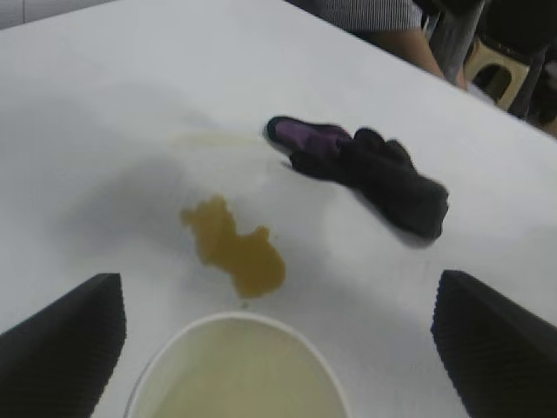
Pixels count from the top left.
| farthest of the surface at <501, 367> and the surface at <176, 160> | the surface at <176, 160> |
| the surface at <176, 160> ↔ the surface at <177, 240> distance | 0.084 meters |
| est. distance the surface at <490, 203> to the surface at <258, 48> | 0.351 meters |
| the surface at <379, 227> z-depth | 0.412 meters |
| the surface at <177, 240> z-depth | 0.304 meters |
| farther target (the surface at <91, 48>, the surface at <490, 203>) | the surface at <490, 203> |
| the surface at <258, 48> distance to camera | 0.605 meters |
